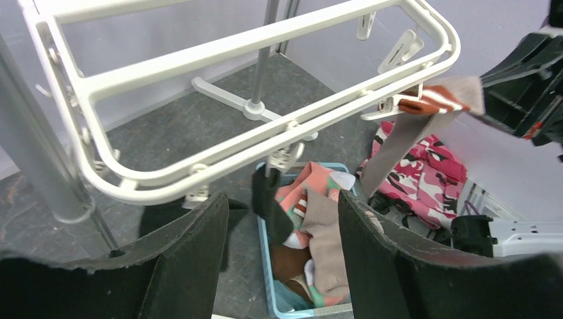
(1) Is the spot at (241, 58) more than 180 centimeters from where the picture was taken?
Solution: nope
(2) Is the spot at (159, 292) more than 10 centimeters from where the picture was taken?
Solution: nope
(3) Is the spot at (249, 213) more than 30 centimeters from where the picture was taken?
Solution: yep
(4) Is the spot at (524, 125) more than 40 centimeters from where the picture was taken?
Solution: nope
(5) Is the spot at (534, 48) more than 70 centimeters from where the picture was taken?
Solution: nope
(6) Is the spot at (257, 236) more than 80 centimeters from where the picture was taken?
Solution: nope
